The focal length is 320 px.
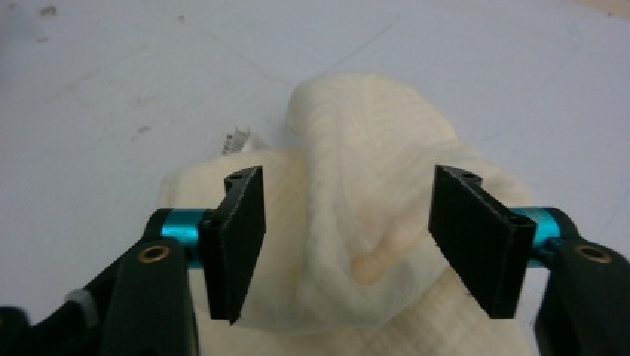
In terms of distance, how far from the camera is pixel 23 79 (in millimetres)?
282

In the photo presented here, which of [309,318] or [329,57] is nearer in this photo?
[309,318]

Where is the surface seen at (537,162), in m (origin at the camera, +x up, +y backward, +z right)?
(0.009, -0.197, 0.137)

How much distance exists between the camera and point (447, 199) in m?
0.093

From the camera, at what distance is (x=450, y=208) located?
92 mm

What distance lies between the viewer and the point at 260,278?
155 mm

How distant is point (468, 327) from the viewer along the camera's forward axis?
15.0 centimetres

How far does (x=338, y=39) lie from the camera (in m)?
0.278

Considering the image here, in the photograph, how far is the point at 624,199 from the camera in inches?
7.09

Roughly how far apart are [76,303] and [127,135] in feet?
0.668

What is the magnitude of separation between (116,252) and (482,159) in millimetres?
220

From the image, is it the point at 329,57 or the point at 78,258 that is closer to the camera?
the point at 78,258

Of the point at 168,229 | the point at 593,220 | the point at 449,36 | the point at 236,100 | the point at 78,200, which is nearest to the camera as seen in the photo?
the point at 168,229

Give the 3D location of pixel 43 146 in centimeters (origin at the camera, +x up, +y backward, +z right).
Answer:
(2.3, -23.5, -19.9)

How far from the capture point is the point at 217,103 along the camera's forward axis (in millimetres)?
246

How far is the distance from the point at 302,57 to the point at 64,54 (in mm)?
225

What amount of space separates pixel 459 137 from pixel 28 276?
269 mm
